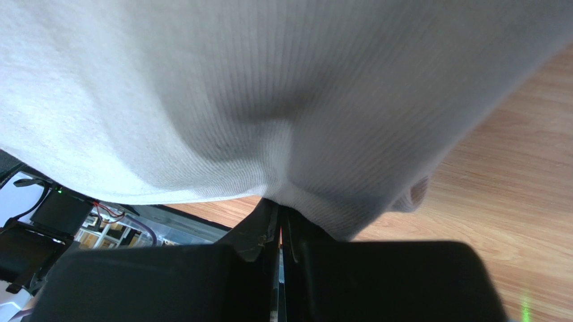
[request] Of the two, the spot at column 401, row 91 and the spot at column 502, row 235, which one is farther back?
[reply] spot at column 502, row 235
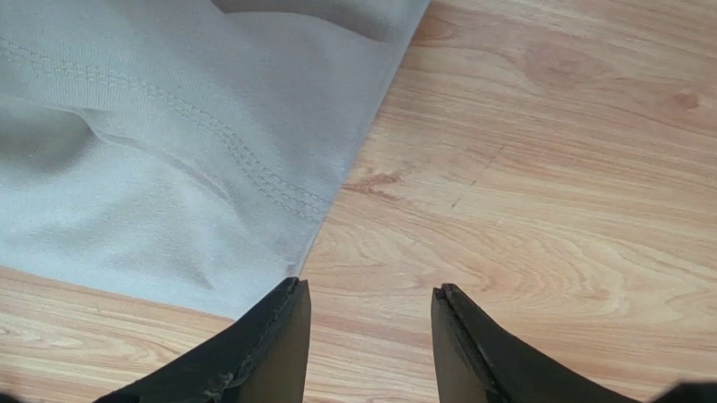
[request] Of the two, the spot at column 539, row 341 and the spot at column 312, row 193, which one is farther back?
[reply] spot at column 539, row 341
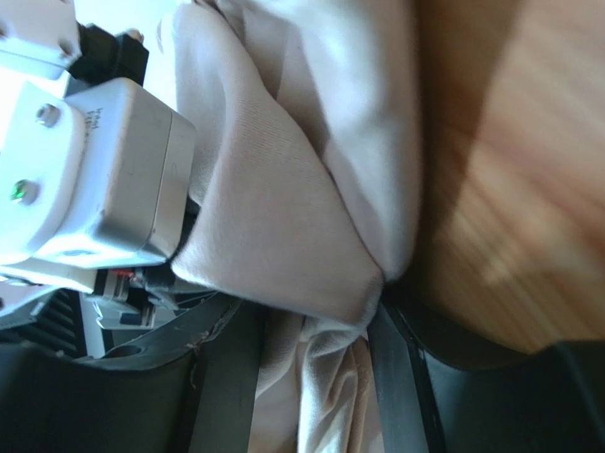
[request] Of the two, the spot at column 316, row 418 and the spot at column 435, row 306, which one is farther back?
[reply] spot at column 316, row 418
